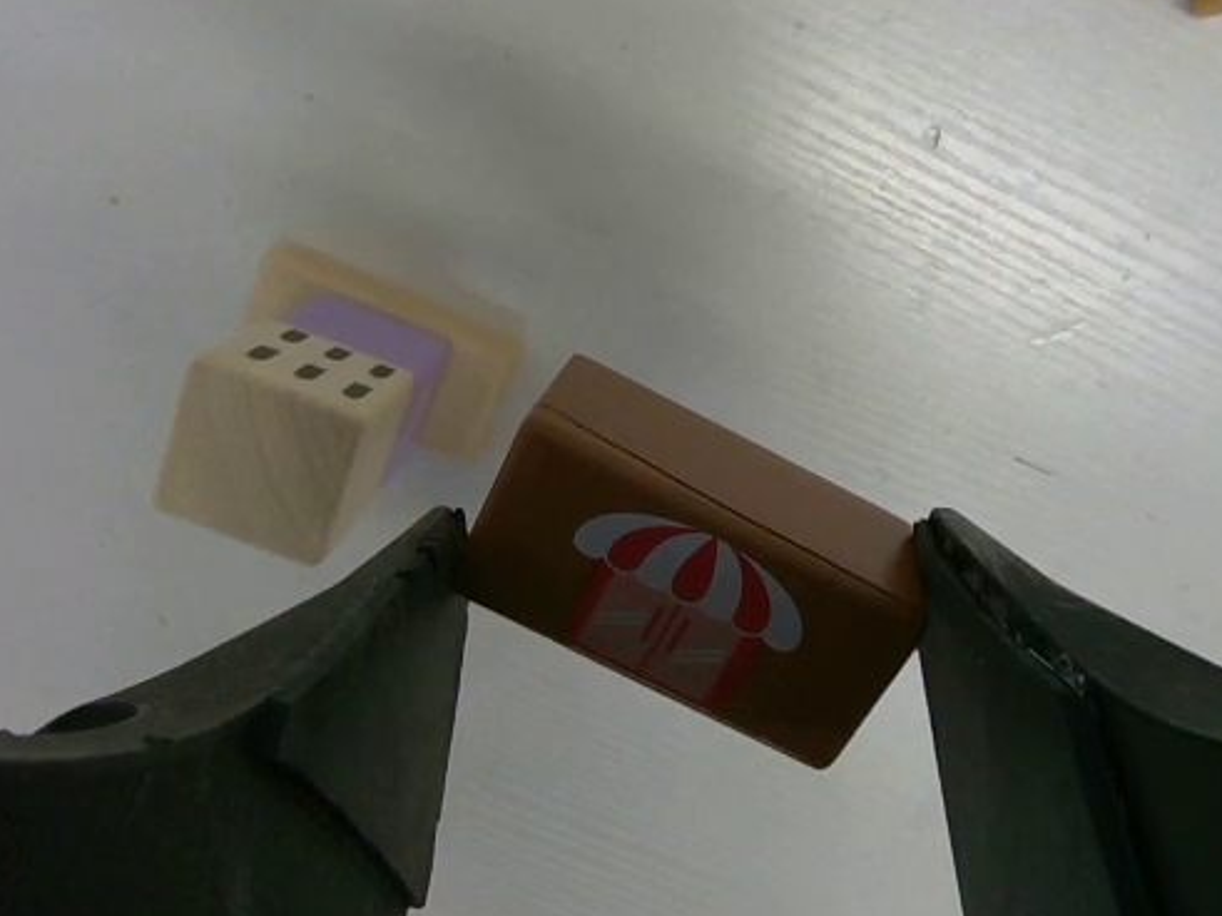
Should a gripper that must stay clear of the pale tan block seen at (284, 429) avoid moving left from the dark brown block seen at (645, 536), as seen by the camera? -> yes
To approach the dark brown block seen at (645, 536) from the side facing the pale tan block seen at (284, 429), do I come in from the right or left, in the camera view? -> left
